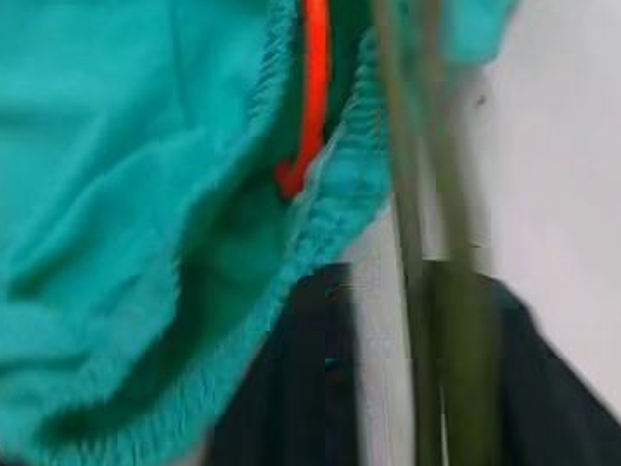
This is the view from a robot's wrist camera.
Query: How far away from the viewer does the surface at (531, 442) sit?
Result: about 2.5 inches
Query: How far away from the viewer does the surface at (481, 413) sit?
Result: about 2.7 inches
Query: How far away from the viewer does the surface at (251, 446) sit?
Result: about 2.6 inches
